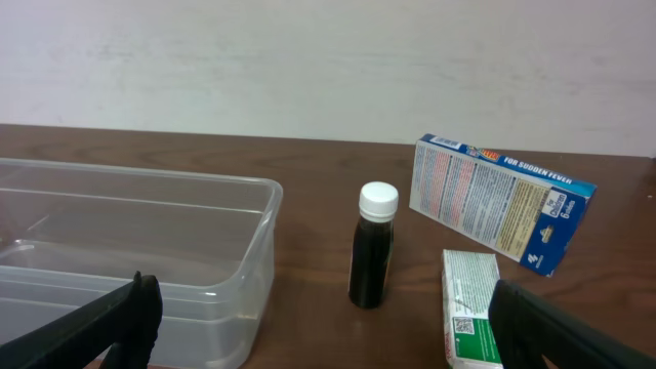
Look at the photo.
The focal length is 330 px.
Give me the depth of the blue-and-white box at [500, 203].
0.338 meters

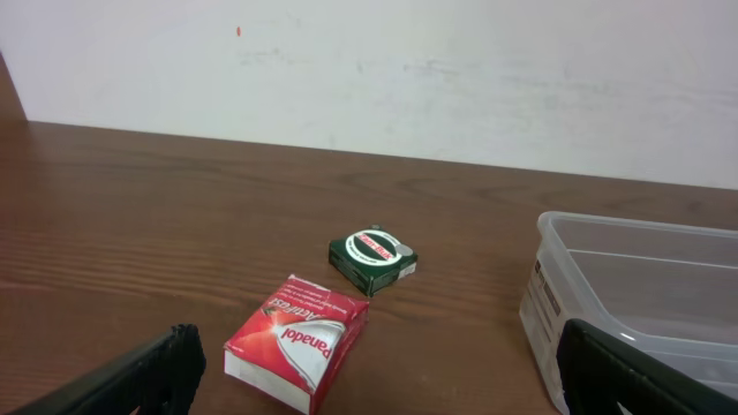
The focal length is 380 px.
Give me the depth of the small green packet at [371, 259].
0.346 meters

